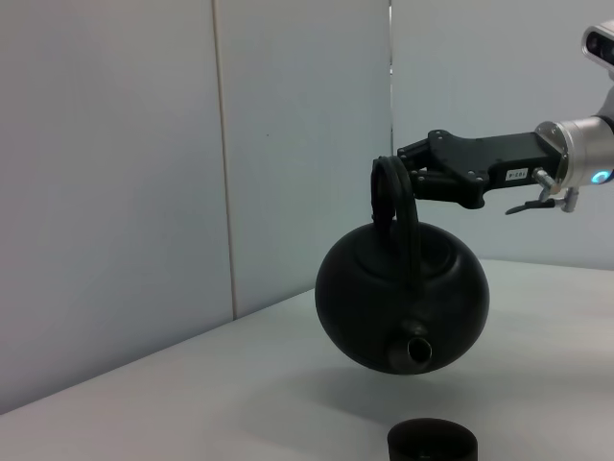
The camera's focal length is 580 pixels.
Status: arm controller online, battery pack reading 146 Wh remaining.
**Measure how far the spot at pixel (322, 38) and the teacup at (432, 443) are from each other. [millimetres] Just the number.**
576

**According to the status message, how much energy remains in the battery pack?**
146 Wh

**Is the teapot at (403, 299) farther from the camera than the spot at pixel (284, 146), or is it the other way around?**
spot at pixel (284, 146)

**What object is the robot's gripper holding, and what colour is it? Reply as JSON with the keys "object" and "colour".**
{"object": "teapot", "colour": "black"}

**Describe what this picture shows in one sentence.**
A robot arm holds a round black teapot by its hoop handle above a white surface, with a dark cup below its spout and pale panelled walls behind.

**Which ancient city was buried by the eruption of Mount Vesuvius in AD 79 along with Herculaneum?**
Pompeii

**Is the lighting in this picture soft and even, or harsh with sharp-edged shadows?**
Soft and fairly even

